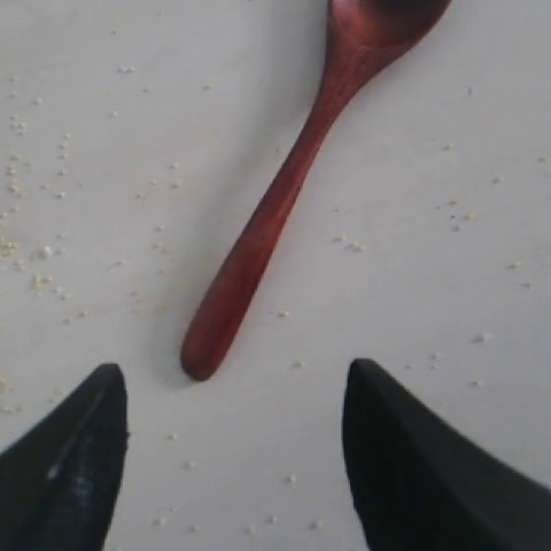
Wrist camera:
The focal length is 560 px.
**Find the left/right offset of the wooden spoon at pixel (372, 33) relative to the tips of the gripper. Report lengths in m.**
0.051 meters right

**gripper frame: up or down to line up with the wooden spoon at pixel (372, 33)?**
up

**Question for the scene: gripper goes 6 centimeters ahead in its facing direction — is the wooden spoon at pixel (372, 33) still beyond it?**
yes

